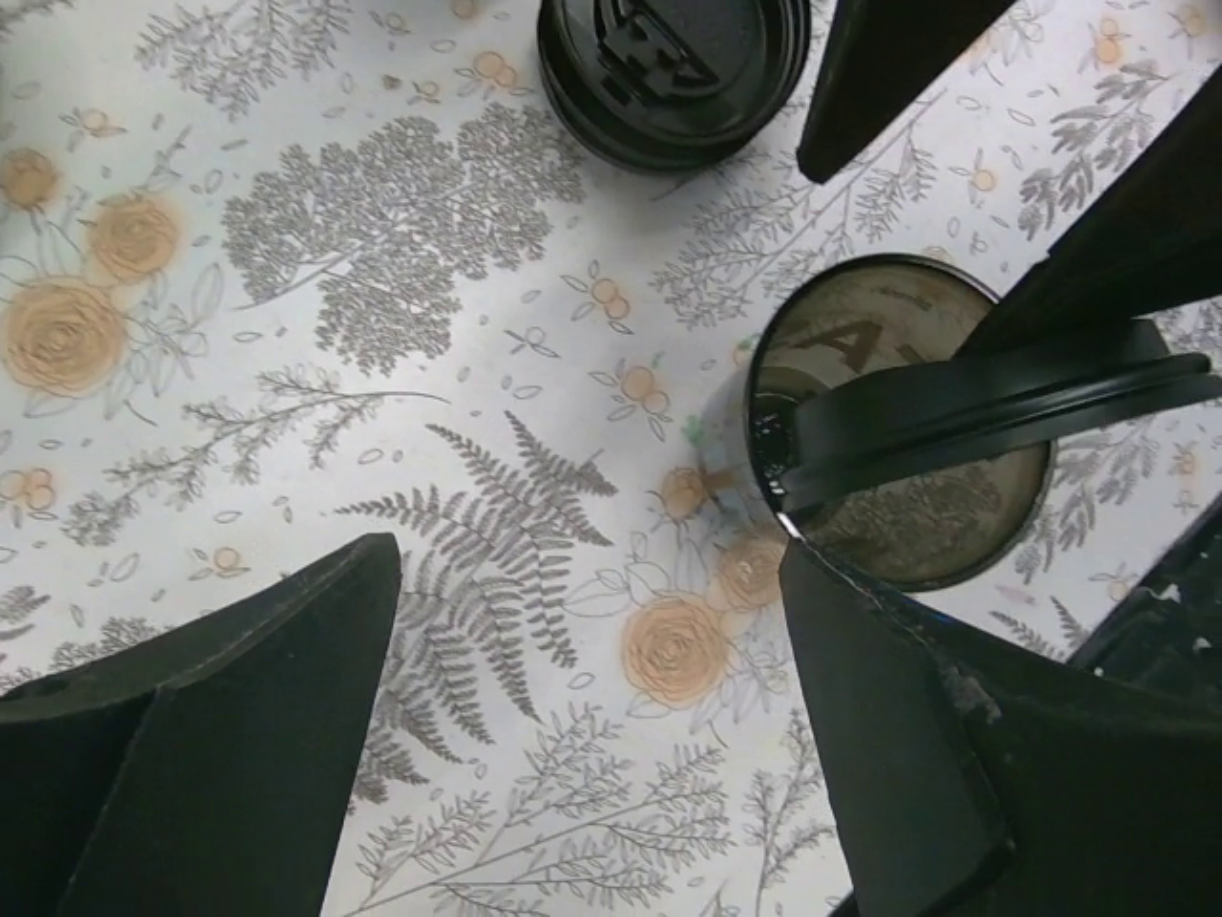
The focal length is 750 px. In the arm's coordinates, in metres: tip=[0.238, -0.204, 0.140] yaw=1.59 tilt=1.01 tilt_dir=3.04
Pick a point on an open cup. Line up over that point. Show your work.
Open cup: pixel (898, 514)
Where the gripper would land: (530, 555)
Gap right in the picture ≈ 0.143 m
Gap up in the picture ≈ 0.015 m
Picture right, in the arm's axes = (cos(yaw), sin(yaw)) = (cos(1.59), sin(1.59)) = (-0.019, 1.000)
Picture up, in the arm's axes = (-sin(yaw), cos(yaw)) = (-1.000, -0.019)
Move = gap right × picture right + gap up × picture up = 0.143 × (-0.019, 1.000) + 0.015 × (-1.000, -0.019) = (-0.018, 0.143) m
Goal = tip + move = (0.238, -0.204) + (-0.018, 0.143) = (0.220, -0.061) m
Length of the move = √((-0.018)² + 0.143²) = 0.144 m
Lined up before the move (within 0.02 m)? 0.144 ≥ 0.02, so no
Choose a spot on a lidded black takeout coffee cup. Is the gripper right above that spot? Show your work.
Lidded black takeout coffee cup: pixel (667, 67)
Where the gripper would land: (530, 555)
Gap right in the picture ≈ 0.040 m
Gap up in the picture ≈ 0.164 m
Picture right, in the arm's axes = (cos(yaw), sin(yaw)) = (cos(1.59), sin(1.59)) = (-0.019, 1.000)
Picture up, in the arm's axes = (-sin(yaw), cos(yaw)) = (-1.000, -0.019)
Move = gap right × picture right + gap up × picture up = 0.040 × (-0.019, 1.000) + 0.164 × (-1.000, -0.019) = (-0.165, 0.037) m
Goal = tip + move = (0.238, -0.204) + (-0.165, 0.037) = (0.073, -0.167) m
Length of the move = √((-0.165)² + 0.037²) = 0.169 m
Lined up (within 0.02 m)? 0.169 ≥ 0.02, so no
